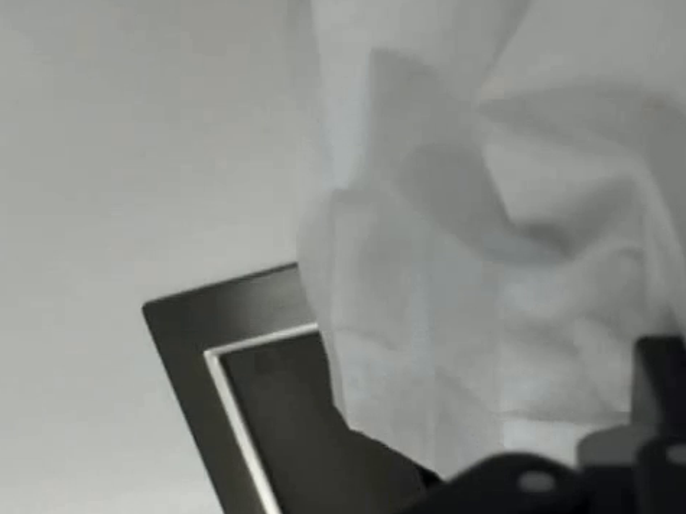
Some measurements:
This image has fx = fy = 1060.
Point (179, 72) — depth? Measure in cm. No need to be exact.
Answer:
About 27 cm.
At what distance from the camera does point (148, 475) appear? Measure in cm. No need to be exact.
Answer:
About 32 cm from the camera.
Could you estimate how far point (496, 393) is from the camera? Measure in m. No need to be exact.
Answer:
Point (496, 393) sits about 0.18 m away.
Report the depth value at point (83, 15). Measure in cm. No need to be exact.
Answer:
I'd estimate 28 cm.
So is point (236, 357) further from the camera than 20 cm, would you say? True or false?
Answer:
true
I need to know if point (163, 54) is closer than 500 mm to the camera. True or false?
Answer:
true
